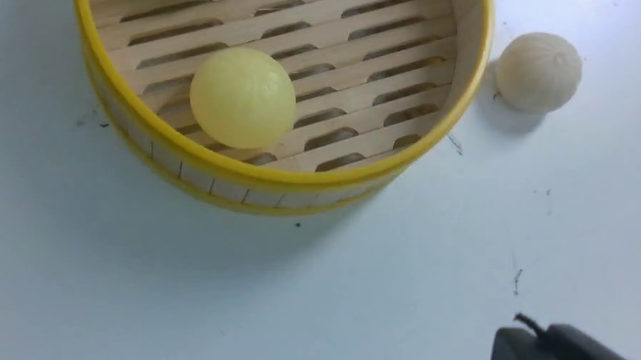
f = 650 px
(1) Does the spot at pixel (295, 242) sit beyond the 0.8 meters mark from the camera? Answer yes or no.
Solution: no
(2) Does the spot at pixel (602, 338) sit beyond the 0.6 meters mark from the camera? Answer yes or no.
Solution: no
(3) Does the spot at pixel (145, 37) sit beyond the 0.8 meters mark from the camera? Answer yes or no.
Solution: no
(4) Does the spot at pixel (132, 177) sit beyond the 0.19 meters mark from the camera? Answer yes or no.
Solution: yes
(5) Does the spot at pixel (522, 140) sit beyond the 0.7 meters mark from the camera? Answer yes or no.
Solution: no
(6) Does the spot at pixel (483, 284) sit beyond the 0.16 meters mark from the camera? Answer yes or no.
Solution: yes
